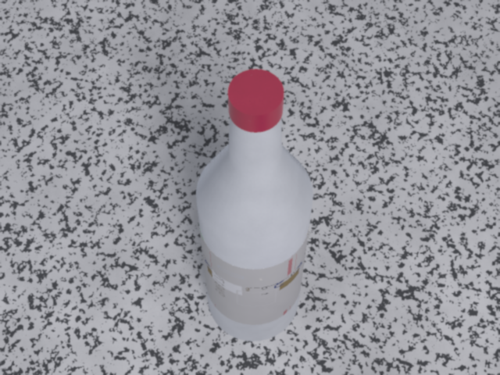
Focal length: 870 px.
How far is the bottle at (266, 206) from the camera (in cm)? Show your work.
Real size ≈ 7.3 cm
Endpoints: (196, 197), (310, 212)
Size in pixels = √((310 − 196)² + (212 − 197)²) = 115 px
Distance = focal length × real size ÷ size in pixels = 870 × 7.3 ÷ 115 = 55.2 cm
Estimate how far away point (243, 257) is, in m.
0.560
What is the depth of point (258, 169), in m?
0.504
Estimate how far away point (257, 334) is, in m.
0.694
